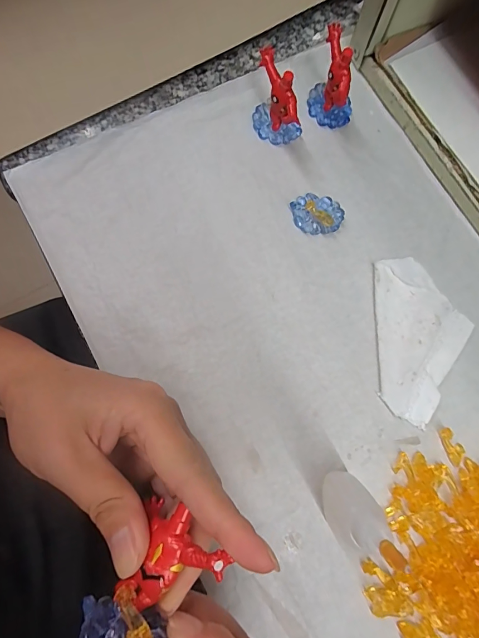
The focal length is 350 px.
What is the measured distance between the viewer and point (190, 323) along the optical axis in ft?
0.787

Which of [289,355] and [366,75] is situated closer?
[289,355]

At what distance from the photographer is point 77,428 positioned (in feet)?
0.465

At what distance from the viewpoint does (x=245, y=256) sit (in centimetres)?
25.0

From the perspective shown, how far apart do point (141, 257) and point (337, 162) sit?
0.162m

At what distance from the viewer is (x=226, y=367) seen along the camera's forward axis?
0.233 meters

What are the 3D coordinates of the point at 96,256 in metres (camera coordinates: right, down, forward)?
(-0.100, -0.044, 0.247)

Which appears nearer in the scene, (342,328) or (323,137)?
(342,328)

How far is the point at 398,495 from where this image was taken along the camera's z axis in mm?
215

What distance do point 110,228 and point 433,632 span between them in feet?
1.056

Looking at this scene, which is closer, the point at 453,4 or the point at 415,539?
the point at 415,539

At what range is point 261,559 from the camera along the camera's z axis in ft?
0.392

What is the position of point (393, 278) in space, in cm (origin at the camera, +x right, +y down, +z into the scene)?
(10.6, -2.8, 24.2)

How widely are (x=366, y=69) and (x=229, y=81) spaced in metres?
0.106

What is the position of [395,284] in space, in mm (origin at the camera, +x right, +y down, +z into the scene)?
(107, -24, 242)

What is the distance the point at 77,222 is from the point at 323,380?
204 millimetres

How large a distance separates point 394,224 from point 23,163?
27.3 cm

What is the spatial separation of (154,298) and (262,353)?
0.083 metres

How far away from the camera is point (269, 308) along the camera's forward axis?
0.798 feet

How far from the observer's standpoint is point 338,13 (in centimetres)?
28.6

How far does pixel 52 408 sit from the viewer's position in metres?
0.145
